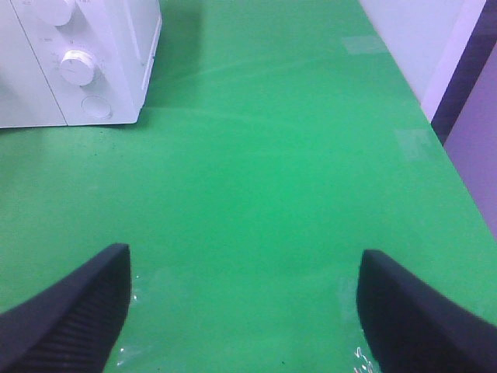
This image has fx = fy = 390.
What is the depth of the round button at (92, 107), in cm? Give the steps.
Real span ≈ 3.4 cm
Edge pixels: (82, 107), (110, 107)
Span in pixels = 110 - 82 = 28 px
Distance from the camera = focal length * real span / span in pixels = 390 * 3.4 / 28 = 47.4 cm
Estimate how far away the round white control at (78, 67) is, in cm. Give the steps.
Real span ≈ 3.8 cm
Edge pixels: (71, 82), (86, 53)
Span in pixels = sqrt((86 - 71)^2 + (82 - 53)^2) = 33 px
Distance from the camera = focal length * real span / span in pixels = 390 * 3.8 / 33 = 44.9 cm
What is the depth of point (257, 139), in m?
0.517
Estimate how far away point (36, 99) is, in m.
0.481
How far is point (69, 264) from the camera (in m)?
0.399
